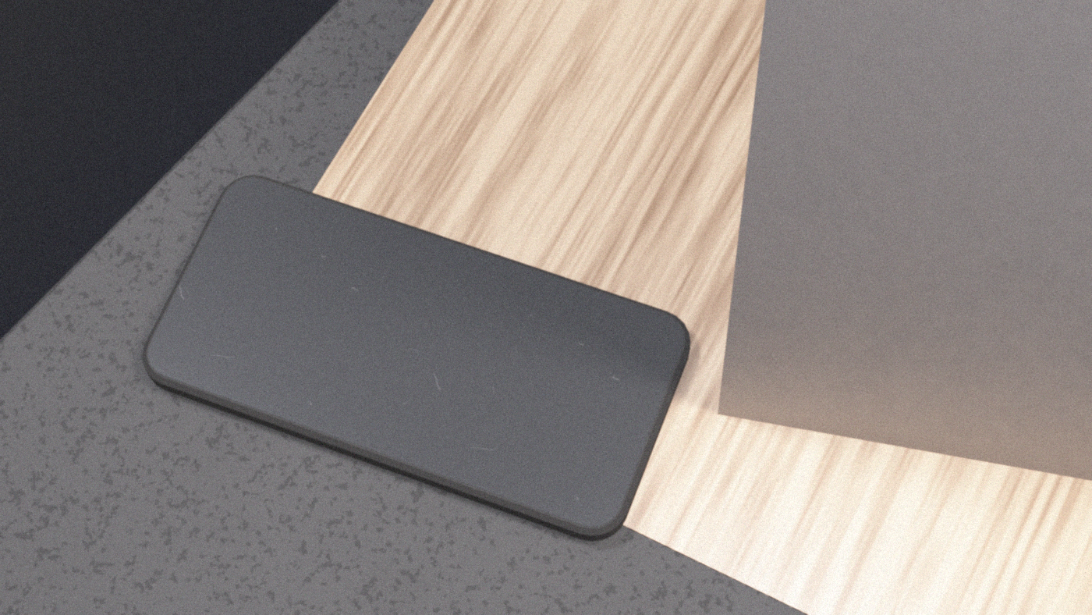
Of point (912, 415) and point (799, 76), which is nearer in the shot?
point (799, 76)

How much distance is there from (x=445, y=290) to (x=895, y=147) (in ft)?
0.640

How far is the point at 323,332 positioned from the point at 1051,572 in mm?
214

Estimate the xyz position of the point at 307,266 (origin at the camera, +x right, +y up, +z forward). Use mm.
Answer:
(-69, 12, 587)

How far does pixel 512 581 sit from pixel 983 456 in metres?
0.135

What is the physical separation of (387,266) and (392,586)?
0.094 metres

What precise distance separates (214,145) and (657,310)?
147 millimetres

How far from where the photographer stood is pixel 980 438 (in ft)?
1.801

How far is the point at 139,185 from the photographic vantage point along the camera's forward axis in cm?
135.5

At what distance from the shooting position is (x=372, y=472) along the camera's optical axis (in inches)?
22.43

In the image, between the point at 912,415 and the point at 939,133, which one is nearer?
the point at 939,133

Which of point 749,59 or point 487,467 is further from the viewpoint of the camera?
point 749,59

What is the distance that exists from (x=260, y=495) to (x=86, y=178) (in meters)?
0.771

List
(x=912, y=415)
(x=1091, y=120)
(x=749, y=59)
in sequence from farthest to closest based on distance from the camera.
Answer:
(x=749, y=59) > (x=912, y=415) > (x=1091, y=120)

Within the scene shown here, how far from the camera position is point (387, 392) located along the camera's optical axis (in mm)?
570

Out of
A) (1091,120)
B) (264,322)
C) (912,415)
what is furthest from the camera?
(264,322)

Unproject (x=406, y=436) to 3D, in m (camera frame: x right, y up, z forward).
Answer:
(-0.039, -0.036, 0.564)

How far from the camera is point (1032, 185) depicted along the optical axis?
1.380 ft

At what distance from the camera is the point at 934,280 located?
469 millimetres

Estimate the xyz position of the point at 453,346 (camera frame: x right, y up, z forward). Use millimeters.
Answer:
(-26, -11, 575)

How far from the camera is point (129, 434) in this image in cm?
57.7

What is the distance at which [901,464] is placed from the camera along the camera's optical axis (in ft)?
1.851

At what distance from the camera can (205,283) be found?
58.6 cm
